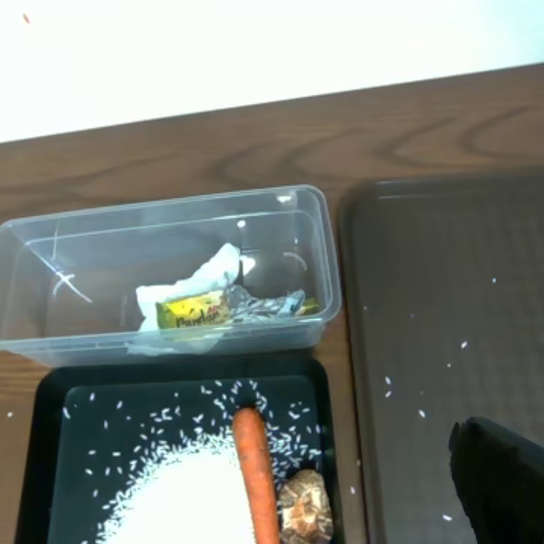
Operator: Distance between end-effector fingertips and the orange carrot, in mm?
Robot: 347 millimetres
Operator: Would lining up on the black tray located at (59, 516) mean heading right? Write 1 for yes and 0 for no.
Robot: 0
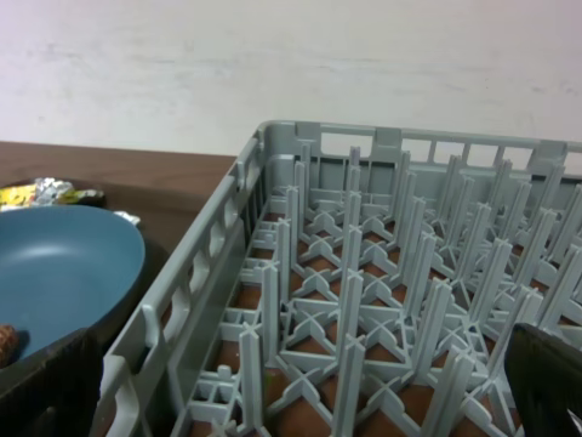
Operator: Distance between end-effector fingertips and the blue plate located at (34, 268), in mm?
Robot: 361 millimetres
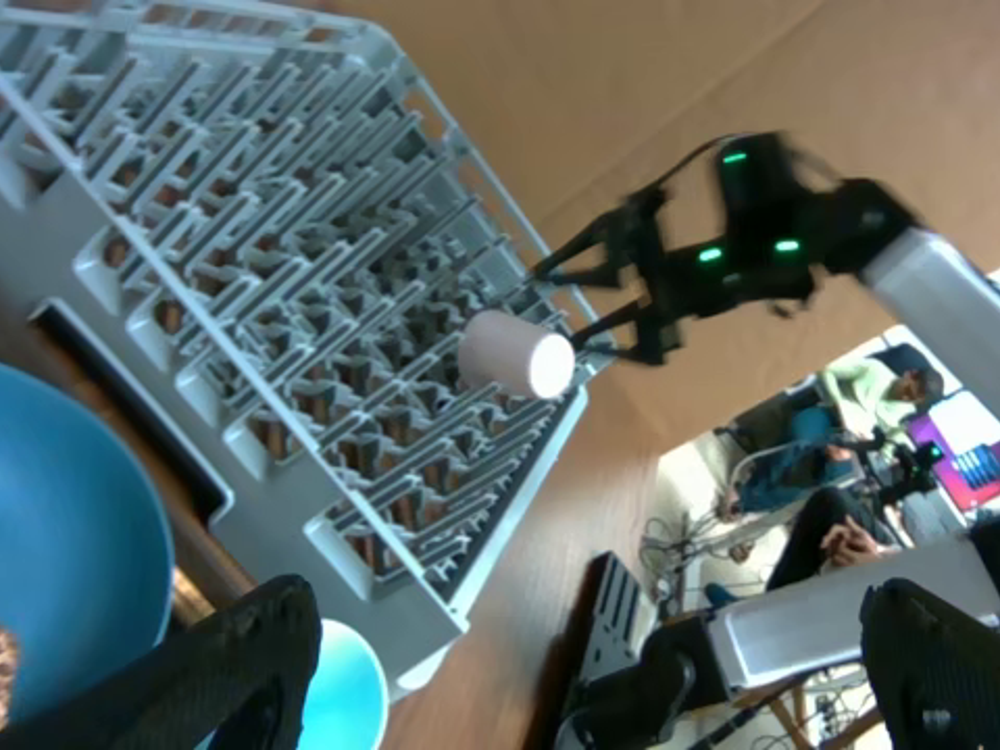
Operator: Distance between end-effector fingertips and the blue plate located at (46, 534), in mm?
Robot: 359 millimetres
